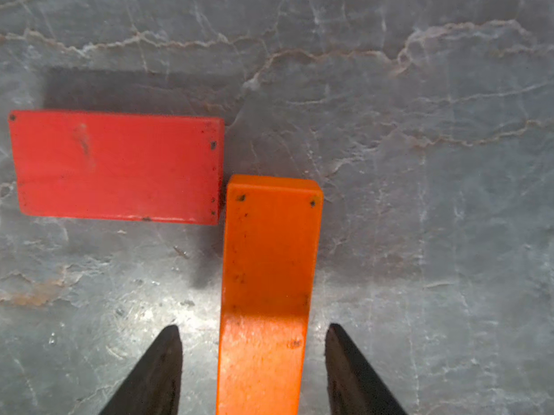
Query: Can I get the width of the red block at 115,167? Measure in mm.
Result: Somewhere near 29 millimetres.
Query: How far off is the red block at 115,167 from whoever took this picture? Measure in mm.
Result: About 90 millimetres from the camera.
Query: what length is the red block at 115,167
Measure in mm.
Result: Best guess, 61 millimetres.
